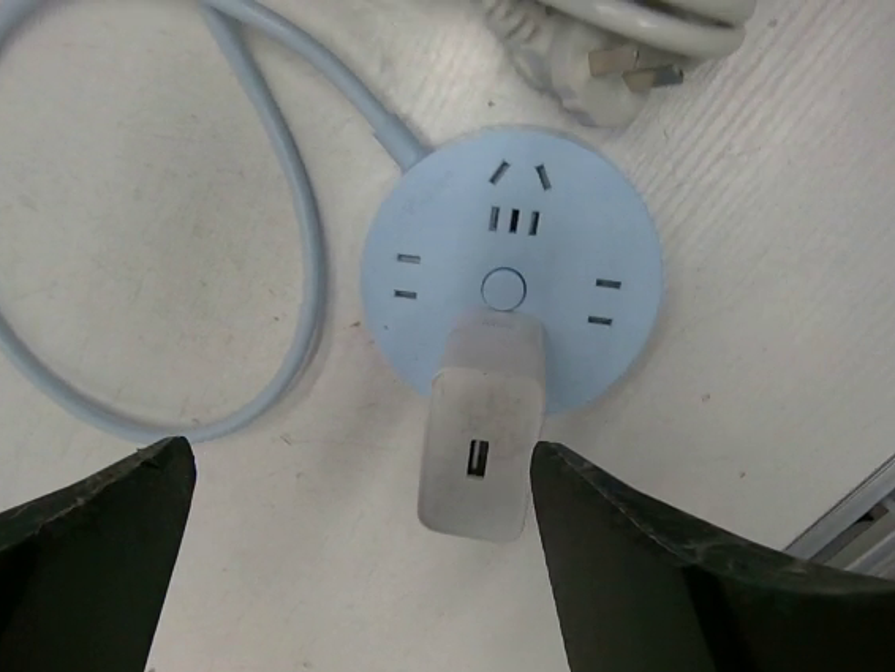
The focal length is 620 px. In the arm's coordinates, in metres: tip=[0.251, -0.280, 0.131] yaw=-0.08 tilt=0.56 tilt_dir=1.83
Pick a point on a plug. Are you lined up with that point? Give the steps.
Plug: at (486, 407)
Spot straight below the gripper: (415, 354)
Error right in the picture: about 0.028 m
Error up in the picture: about 0.004 m
Picture right, in the arm's axes = (cos(yaw), sin(yaw)) = (cos(-0.08), sin(-0.08)) = (0.997, -0.080)
Picture up, in the arm's axes = (-sin(yaw), cos(yaw)) = (0.080, 0.997)
Move = error right * picture right + error up * picture up = 0.028 * (0.997, -0.080) + 0.004 * (0.080, 0.997) = (0.028, 0.002) m
New position = tip + move = (0.251, -0.280) + (0.028, 0.002) = (0.279, -0.278) m
Length of the move = sqrt(0.028^2 + 0.002^2) = 0.028 m
Lined up (within 0.02 m)? 0.028 >= 0.02, so no
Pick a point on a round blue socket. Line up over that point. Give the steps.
Round blue socket: at (511, 220)
Spot straight below the gripper: (415, 354)
Error right in the picture: about 0.030 m
Error up in the picture: about 0.048 m
Picture right, in the arm's axes = (cos(yaw), sin(yaw)) = (cos(-0.08), sin(-0.08)) = (0.997, -0.080)
Picture up, in the arm's axes = (-sin(yaw), cos(yaw)) = (0.080, 0.997)
Move = error right * picture right + error up * picture up = 0.030 * (0.997, -0.080) + 0.048 * (0.080, 0.997) = (0.034, 0.045) m
New position = tip + move = (0.251, -0.280) + (0.034, 0.045) = (0.285, -0.235) m
Length of the move = sqrt(0.034^2 + 0.045^2) = 0.056 m
Lined up before the move (within 0.02 m)? 0.056 >= 0.02, so no
